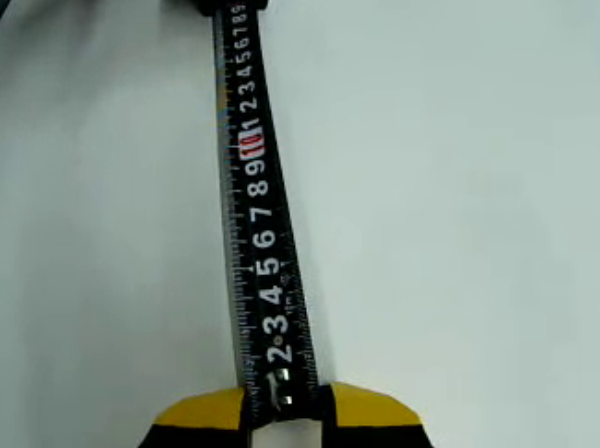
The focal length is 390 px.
[request] What's the minimum gripper opening that fits around the black numbered blade?
[A] 15.2 centimeters
[B] 2.0 centimeters
[C] 7.7 centimeters
[D] 4.0 centimeters
[reply] B
[request] Estimate the camera's range to the black numbered blade.
[A] 3.9 centimeters
[B] 6.5 centimeters
[C] 17.8 centimeters
[D] 10.8 centimeters
[reply] D
